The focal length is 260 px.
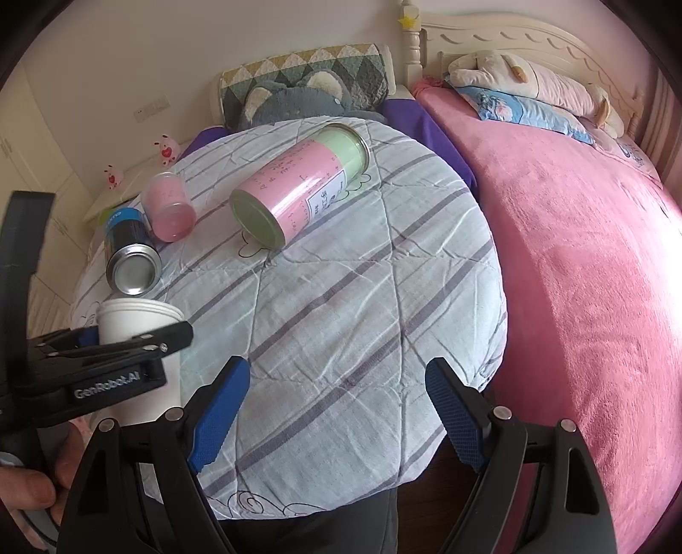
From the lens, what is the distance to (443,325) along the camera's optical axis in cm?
17.0

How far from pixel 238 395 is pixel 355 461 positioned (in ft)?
0.281

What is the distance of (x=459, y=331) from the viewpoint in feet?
0.551

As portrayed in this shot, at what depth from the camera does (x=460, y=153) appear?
570 mm

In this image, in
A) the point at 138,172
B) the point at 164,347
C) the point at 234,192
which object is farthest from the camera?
the point at 138,172

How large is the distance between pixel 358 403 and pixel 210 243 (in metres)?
0.213

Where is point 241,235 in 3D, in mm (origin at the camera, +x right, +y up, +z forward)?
(-94, 57, 248)

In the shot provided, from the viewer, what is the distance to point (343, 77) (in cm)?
74.1

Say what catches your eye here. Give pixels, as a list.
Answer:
- pink bed [576, 256]

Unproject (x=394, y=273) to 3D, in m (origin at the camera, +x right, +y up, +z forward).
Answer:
(0.045, 0.014, 0.197)

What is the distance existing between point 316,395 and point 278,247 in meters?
0.127

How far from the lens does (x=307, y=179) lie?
19.9 cm

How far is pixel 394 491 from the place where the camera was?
0.278 meters

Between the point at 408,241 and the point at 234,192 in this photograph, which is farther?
the point at 408,241

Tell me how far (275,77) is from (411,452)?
1142 millimetres

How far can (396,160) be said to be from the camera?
0.281 meters

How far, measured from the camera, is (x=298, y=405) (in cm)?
15.4

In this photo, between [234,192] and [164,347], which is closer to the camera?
[164,347]
